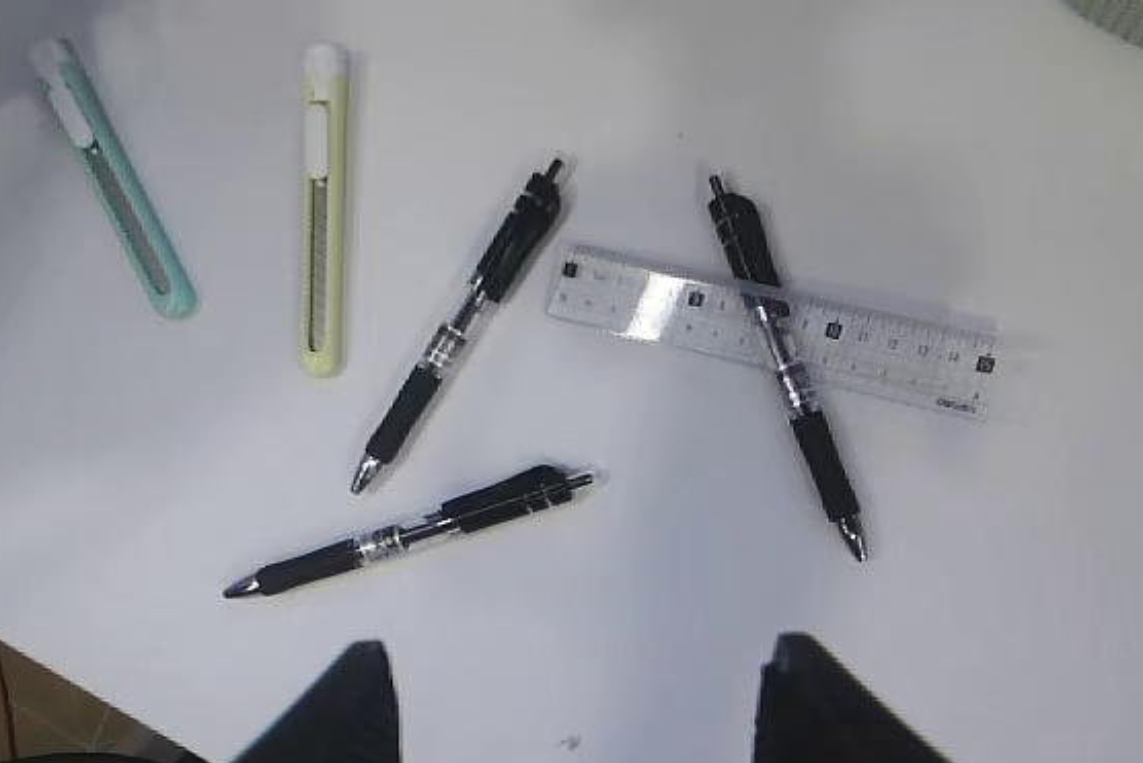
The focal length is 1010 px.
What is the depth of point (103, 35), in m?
0.423
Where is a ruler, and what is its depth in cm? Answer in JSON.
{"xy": [917, 358], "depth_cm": 35.5}
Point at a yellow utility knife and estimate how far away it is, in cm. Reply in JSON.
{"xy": [323, 62], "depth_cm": 39.4}
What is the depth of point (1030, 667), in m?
0.344
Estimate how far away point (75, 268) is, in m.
0.418
